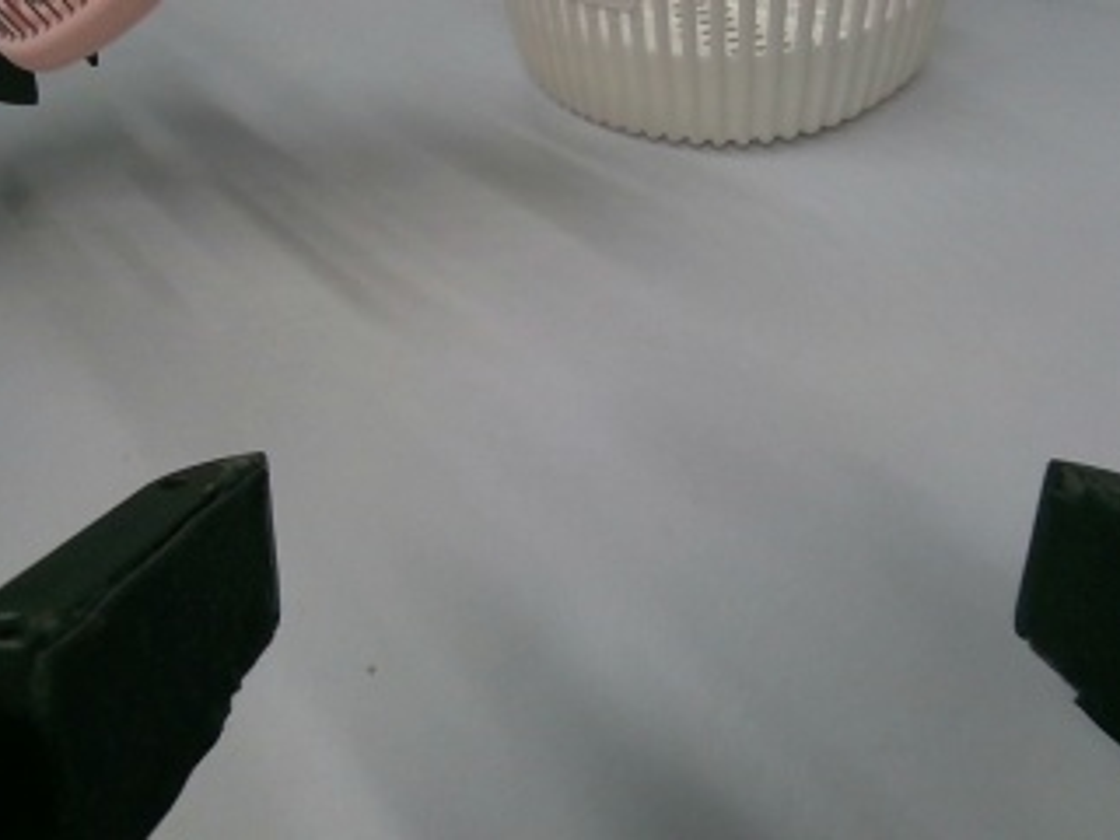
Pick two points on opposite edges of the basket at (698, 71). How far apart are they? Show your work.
Actual size ≈ 12.8 cm
Opposite edges: (530, 71), (915, 71)
Apparent size = 915 − 530 = 385 px
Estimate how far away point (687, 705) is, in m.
0.139
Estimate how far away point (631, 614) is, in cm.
15.2
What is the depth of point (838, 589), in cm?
14.8
